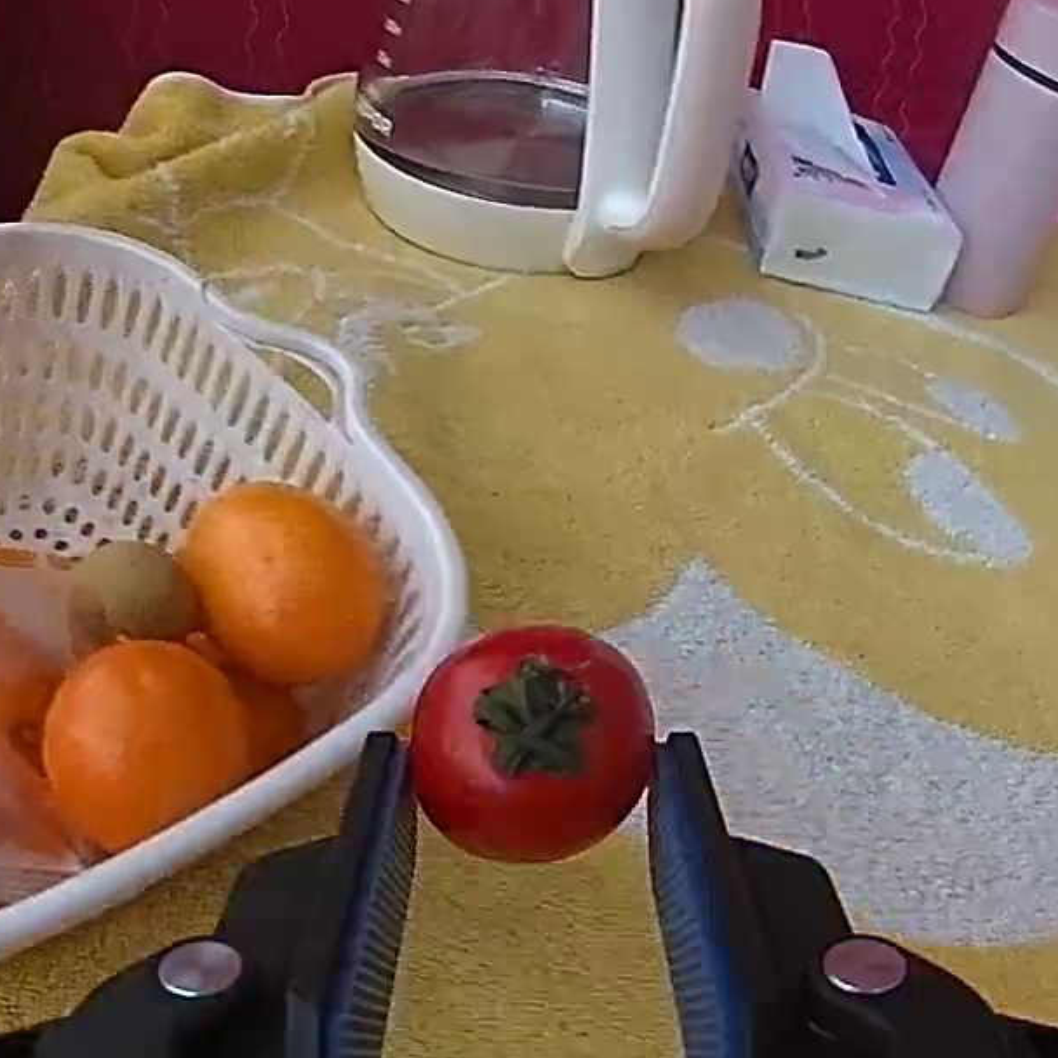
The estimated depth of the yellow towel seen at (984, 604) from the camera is 13 in.
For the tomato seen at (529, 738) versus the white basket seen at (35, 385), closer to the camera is the tomato.
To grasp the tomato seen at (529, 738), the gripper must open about 1 in.
